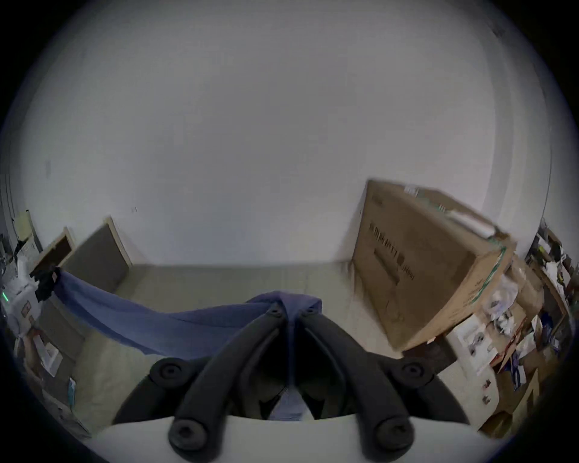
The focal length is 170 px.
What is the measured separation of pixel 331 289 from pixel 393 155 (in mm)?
703

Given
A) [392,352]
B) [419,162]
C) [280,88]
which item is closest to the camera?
[392,352]

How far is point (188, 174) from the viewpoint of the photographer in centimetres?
65.2

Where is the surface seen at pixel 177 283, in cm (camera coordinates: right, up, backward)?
(-57.2, -26.6, -73.3)

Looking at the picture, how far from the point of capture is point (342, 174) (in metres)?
0.716

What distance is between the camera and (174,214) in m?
0.740

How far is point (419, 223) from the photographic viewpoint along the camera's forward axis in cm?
42.6

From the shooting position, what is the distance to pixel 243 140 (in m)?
0.612

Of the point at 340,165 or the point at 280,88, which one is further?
the point at 340,165

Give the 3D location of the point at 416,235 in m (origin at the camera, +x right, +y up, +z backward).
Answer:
(0.399, -0.012, -0.442)

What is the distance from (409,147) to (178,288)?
4.377 ft

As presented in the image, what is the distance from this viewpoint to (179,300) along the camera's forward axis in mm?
646

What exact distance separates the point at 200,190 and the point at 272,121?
1.428 feet

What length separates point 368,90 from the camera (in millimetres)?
513

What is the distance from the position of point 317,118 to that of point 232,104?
0.345m

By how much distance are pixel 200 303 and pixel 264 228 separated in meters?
0.464

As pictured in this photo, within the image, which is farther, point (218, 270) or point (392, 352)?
point (218, 270)

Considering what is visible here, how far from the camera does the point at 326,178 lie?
0.722m

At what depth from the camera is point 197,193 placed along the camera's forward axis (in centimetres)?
70.4

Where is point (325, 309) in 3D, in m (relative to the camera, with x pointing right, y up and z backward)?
(0.152, -0.324, -0.659)

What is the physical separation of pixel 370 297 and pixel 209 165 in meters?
0.932

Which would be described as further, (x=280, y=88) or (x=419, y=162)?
(x=419, y=162)

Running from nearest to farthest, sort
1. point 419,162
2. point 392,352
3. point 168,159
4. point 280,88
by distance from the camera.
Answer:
point 392,352 → point 280,88 → point 168,159 → point 419,162
